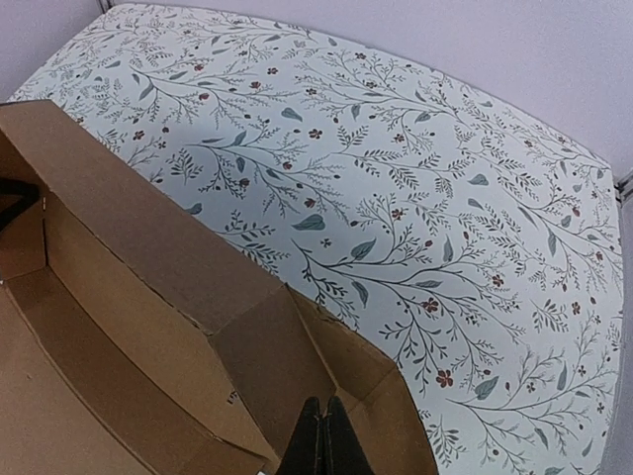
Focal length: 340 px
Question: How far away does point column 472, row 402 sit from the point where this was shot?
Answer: ~0.283 meters.

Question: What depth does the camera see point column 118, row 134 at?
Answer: ~0.393 meters.

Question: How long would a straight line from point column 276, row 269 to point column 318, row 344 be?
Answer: ~0.179 meters.

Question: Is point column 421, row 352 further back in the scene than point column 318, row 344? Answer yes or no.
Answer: Yes.

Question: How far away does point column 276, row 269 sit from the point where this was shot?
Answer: ~0.329 meters.

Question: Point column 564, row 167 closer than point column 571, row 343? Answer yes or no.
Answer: No.

